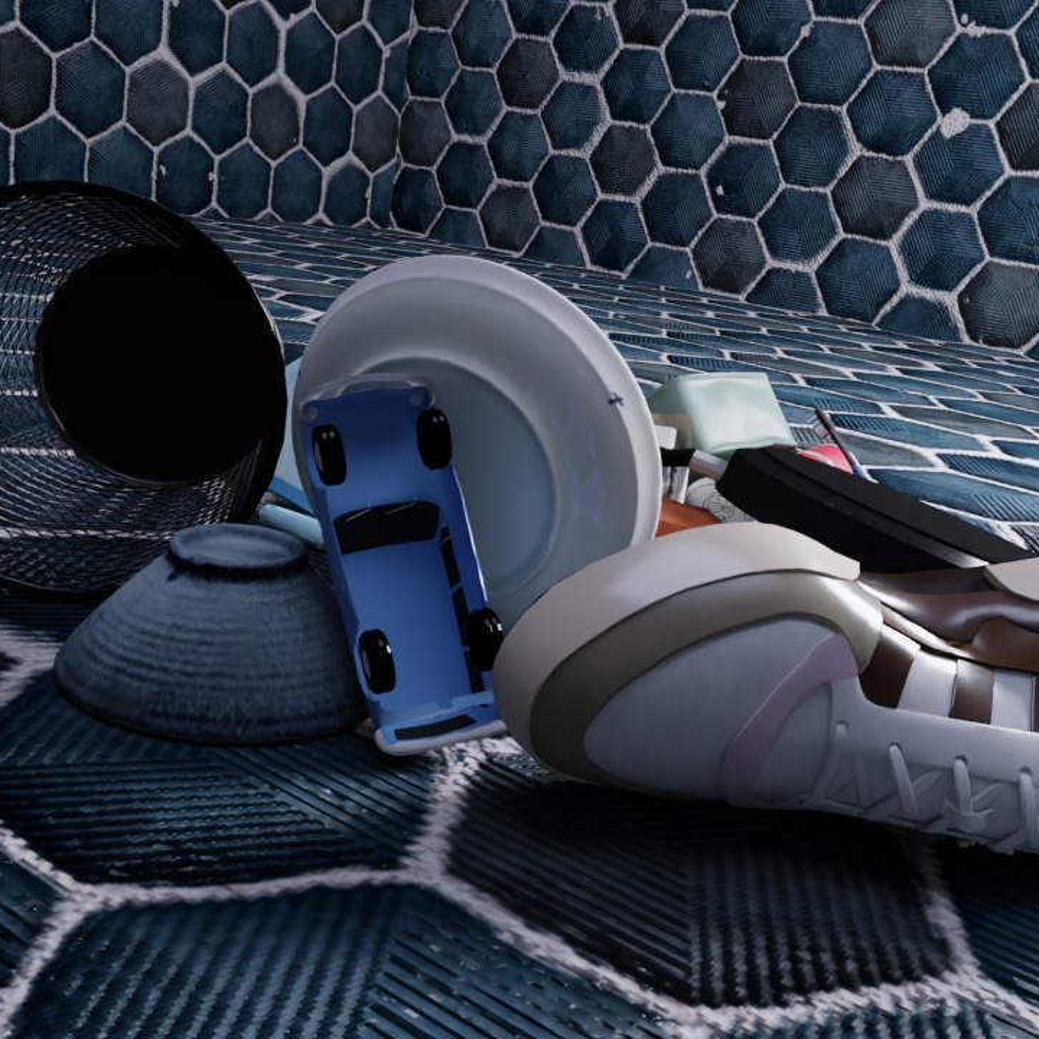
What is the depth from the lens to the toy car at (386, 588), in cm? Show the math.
Opposite edges: (354, 376), (451, 744)
Physical span across the view ≈ 14.9 cm
Span in pixels = √((451 − 354)² + (744 − 376)²) = 381 px
Focal length ≈ 1320 px
Depth = focal length × physical span / span in pixels = 1320 × 14.9 / 381 = 51.6 cm
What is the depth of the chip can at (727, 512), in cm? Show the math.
Opposite edges: (683, 502), (845, 452)
Physical span across the view ≈ 11.6 cm
Span in pixels = √((845 − 683)² + (502 − 452)²) = 170 px
Depth = focal length × physical span / span in pixels = 1320 × 11.6 / 170 = 90.1 cm
